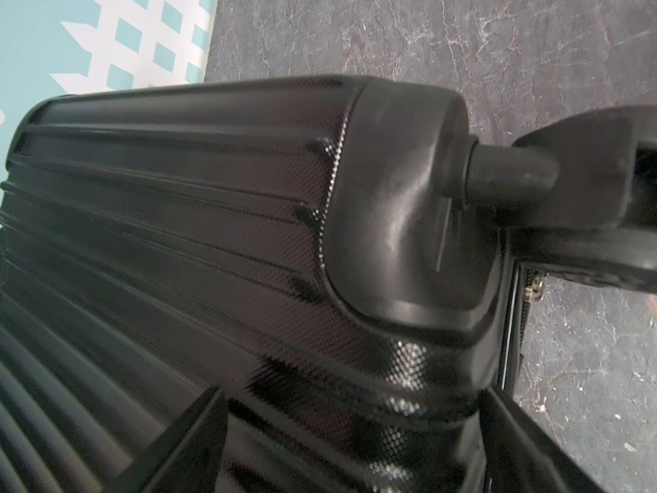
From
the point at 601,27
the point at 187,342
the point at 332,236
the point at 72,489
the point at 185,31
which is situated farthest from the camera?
the point at 185,31

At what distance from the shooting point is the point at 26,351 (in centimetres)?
20.4

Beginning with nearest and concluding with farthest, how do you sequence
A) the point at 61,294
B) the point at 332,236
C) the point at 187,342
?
the point at 332,236 → the point at 187,342 → the point at 61,294

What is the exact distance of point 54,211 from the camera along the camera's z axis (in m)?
0.203

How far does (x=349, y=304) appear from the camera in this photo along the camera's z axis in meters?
0.091

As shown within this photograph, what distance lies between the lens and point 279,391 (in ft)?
0.333

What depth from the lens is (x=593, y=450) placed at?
222 millimetres

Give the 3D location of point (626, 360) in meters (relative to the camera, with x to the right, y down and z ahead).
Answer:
(0.217, 0.078, 0.215)

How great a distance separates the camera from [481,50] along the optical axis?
0.275m

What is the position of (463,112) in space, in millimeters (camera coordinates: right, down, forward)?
(43, -40, 94)

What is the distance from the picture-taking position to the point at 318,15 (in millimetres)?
369

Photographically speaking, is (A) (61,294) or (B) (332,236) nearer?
(B) (332,236)

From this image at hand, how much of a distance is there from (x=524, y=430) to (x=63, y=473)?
0.213m

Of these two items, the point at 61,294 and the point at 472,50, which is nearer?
the point at 61,294

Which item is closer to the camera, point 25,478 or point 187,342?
point 187,342

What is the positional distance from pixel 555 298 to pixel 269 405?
0.792 feet

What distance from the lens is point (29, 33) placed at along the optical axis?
35.9 centimetres

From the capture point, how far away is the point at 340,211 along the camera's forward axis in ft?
0.308

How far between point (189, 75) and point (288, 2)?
7.52 inches

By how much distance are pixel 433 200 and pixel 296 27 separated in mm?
392

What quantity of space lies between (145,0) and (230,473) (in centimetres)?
56.3

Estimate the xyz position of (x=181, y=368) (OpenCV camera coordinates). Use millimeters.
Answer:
(-57, 44, 128)

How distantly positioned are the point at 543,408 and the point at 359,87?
27.1cm
